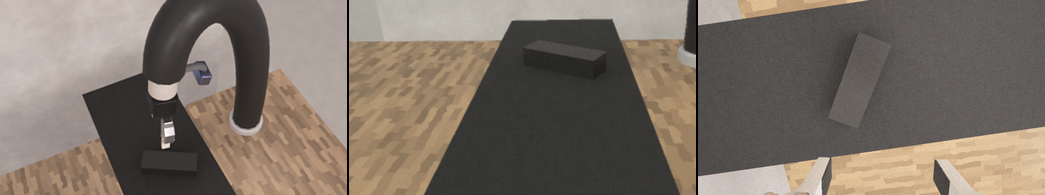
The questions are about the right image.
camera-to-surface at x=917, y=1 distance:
12.3 inches
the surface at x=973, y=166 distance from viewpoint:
15.5 inches
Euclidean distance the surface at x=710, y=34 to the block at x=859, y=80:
9.2 inches
